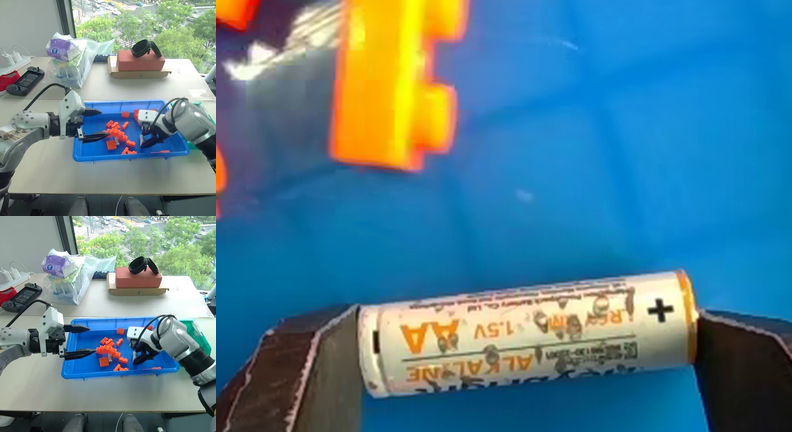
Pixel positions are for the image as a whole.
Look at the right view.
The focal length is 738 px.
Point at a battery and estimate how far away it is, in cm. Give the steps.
Pixel: (526, 335)
Opposite edges: (359, 353), (698, 317)
Span in pixels = √((698 − 359)² + (353 − 317)²) = 341 px
Real span ≈ 4.9 cm
Distance = focal length × real span ÷ span in pixels = 738 × 4.9 ÷ 341 = 10.6 cm
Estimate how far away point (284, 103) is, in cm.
10.9
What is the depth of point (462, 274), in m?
0.110
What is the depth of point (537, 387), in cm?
11.2
